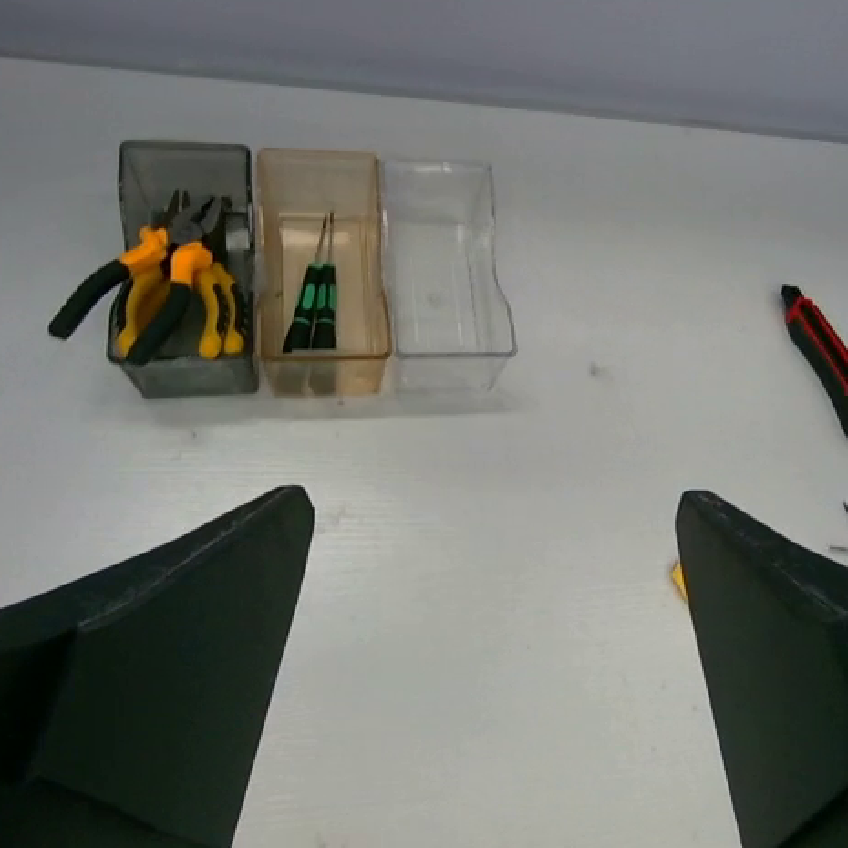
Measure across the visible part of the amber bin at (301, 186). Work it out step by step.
True span ~ 16.7 cm
Edges: (324, 152), (324, 394)
Span in the image = 394 - 152 = 242 px
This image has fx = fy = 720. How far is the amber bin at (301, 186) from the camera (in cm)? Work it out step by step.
Distance from the camera = focal length * true span / span in the image = 720 * 16.7 / 242 = 49.7 cm
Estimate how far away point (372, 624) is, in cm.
43.8
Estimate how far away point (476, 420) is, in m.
0.500
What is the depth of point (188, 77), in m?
0.557
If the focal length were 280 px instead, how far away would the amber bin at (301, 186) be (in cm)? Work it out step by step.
Distance from the camera = focal length * true span / span in the image = 280 * 16.7 / 242 = 19.3 cm
